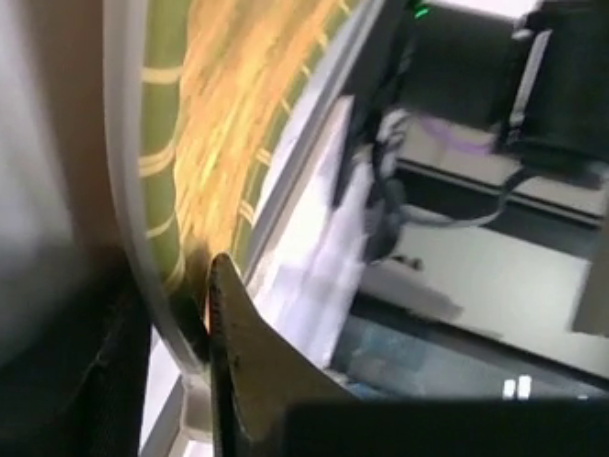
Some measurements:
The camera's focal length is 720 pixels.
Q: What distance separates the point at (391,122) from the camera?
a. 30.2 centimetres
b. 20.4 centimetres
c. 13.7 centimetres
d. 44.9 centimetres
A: d
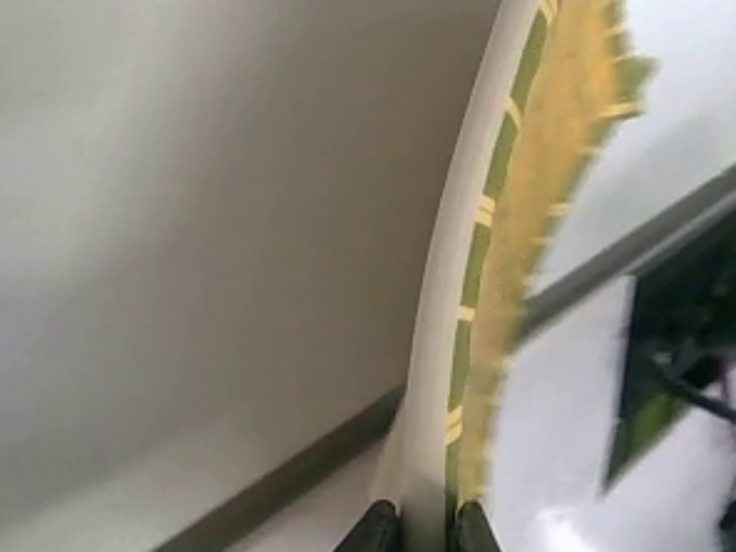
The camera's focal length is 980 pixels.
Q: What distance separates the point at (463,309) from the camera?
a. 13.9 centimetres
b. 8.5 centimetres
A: a
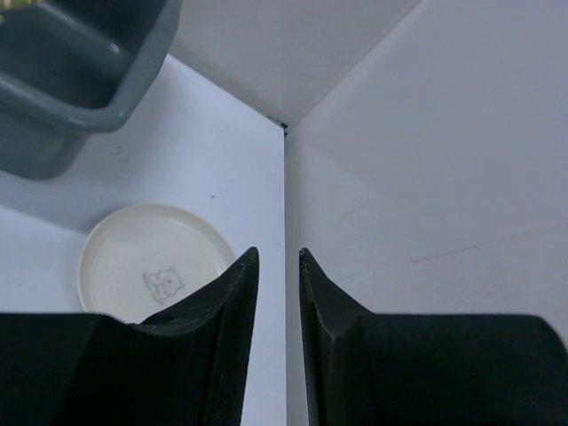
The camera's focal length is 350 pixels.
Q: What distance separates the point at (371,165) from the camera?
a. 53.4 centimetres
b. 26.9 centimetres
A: a
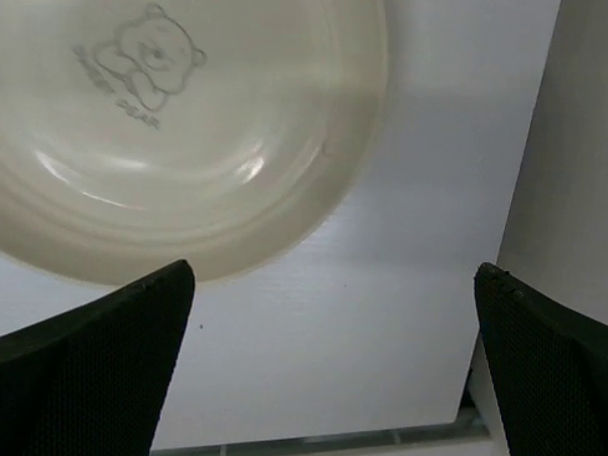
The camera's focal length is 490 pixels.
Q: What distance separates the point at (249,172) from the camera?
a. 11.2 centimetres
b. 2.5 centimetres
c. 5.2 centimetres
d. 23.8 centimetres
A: d
